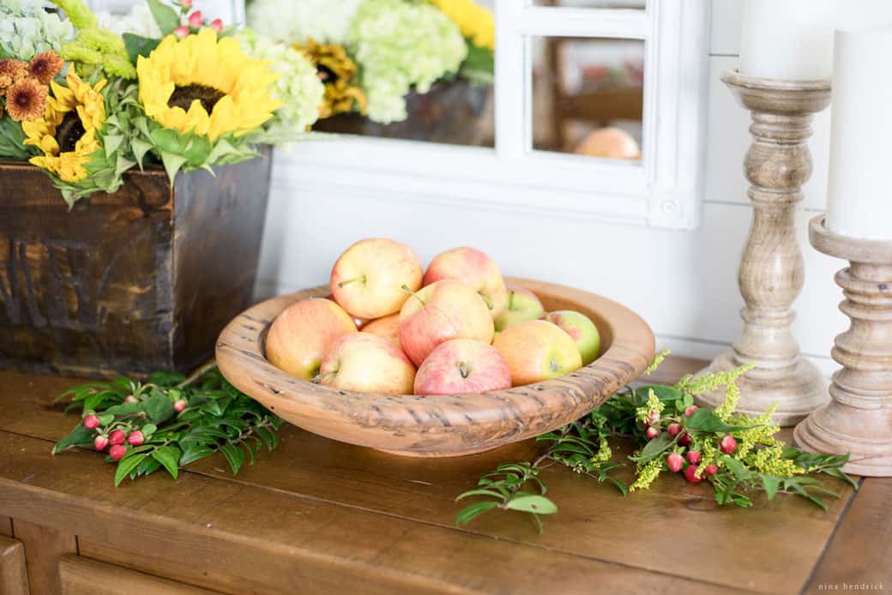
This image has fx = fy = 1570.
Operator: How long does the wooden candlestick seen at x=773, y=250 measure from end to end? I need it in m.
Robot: 0.3 meters
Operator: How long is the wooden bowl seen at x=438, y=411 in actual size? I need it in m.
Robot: 0.3 meters
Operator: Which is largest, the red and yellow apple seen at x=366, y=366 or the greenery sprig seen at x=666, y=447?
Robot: the greenery sprig
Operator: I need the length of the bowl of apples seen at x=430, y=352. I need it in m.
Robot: 0.4 meters
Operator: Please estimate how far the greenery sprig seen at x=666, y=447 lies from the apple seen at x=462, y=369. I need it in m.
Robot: 0.2 meters
